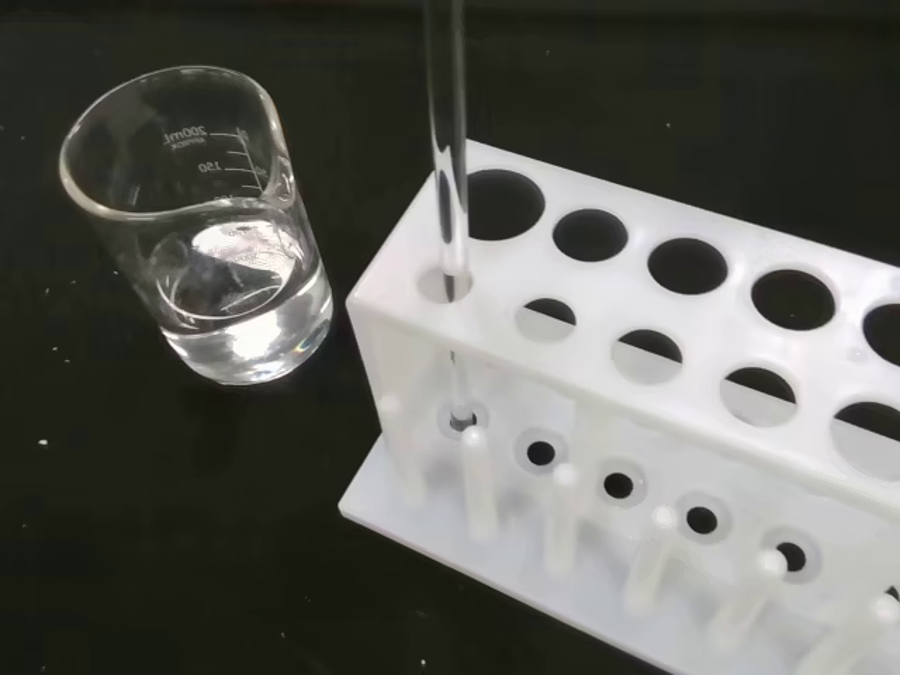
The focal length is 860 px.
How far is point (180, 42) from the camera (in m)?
0.445
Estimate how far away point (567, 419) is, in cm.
30.5
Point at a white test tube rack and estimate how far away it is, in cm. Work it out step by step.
Pixel: (698, 519)
Endpoints: (581, 628), (705, 212)
Size in the image = √((705 - 581)² + (628 - 212)²) = 434 px
Real size ≈ 13.2 cm
Distance from the camera = focal length · real size / size in the image = 860 · 13.2 / 434 = 26.2 cm
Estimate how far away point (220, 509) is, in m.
0.302
